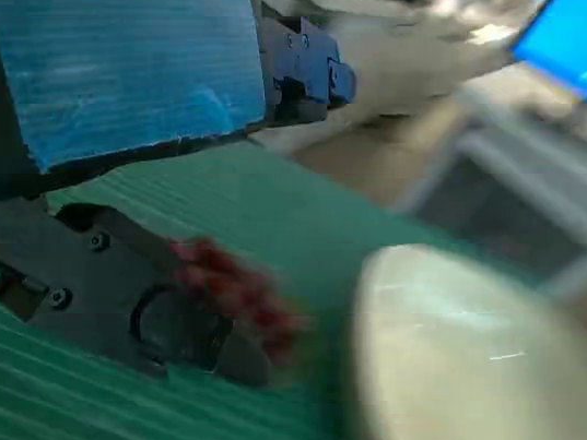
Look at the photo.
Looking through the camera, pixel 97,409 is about 21.5 centimetres away.
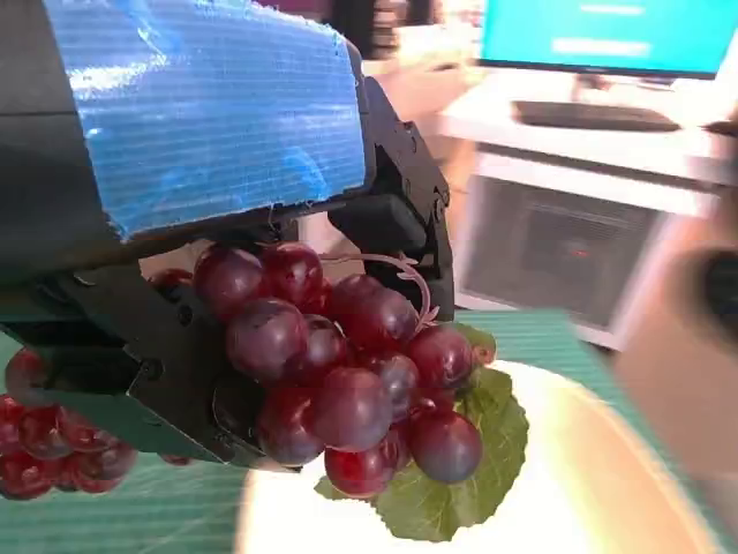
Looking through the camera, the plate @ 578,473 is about 30.7 centimetres away.
